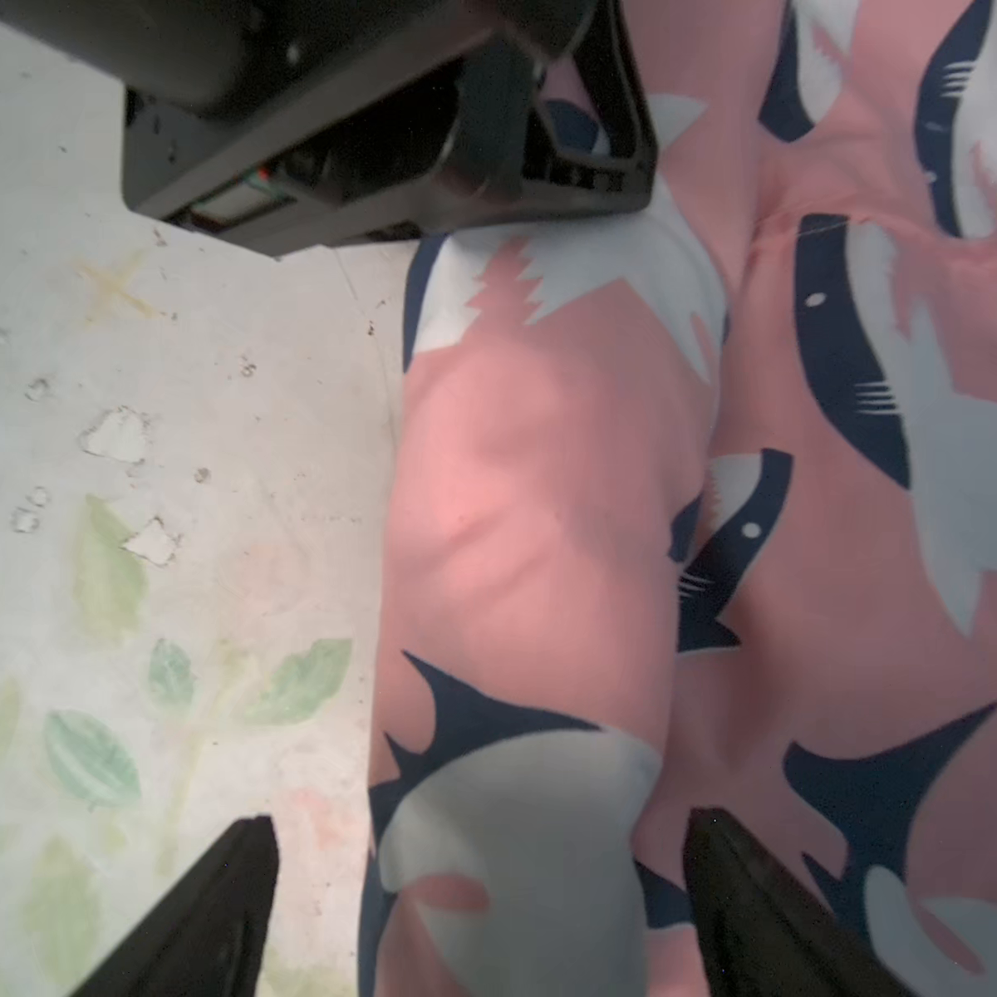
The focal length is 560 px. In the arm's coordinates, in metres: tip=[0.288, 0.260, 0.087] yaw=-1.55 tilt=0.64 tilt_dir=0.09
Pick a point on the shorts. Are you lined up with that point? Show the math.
Shorts: at (868, 603)
Going straight down, the gripper lands at: (464, 810)
Error right in the image ≈ 0.107 m
Error up in the image ≈ 0.037 m
Image right, in the arm's axes = (cos(yaw), sin(yaw)) = (cos(-1.55), sin(-1.55)) = (0.021, -1.000)
Image up, in the arm's axes = (-sin(yaw), cos(yaw)) = (1.000, 0.021)
Move = error right × image right + error up × image up = 0.107 × (0.021, -1.000) + 0.037 × (1.000, 0.021) = (0.039, -0.106) m
New position = tip + move = (0.288, 0.260) + (0.039, -0.106) = (0.327, 0.154) m
Length of the move = √(0.039² + (-0.106)²) = 0.113 m
Lined up (within 0.02 m)? 0.113 ≥ 0.02, so no
